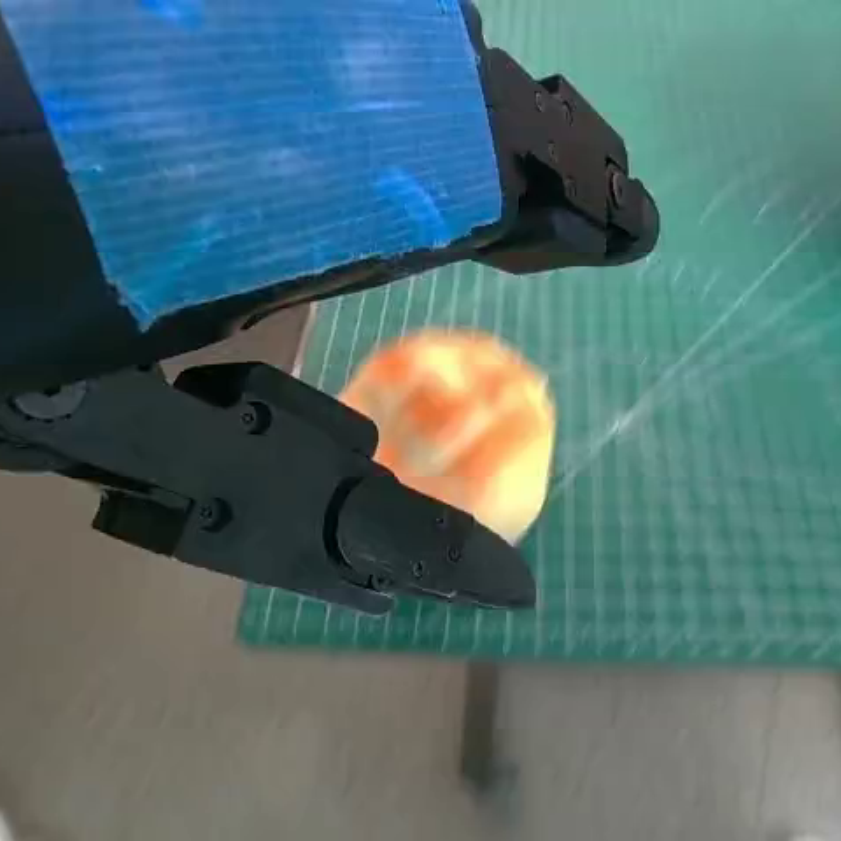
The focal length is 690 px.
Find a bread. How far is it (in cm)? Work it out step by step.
Location: (459, 410)
Opposite edges: (364, 363), (549, 466)
Apparent span = sqrt((549 - 364)^2 + (466 - 363)^2) = 212 px
Actual span ≈ 6.5 cm
Depth = focal length * actual span / apparent span = 690 * 6.5 / 212 = 21.2 cm
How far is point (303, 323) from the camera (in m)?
0.274
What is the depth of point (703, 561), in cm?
22.3
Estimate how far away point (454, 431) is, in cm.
19.7
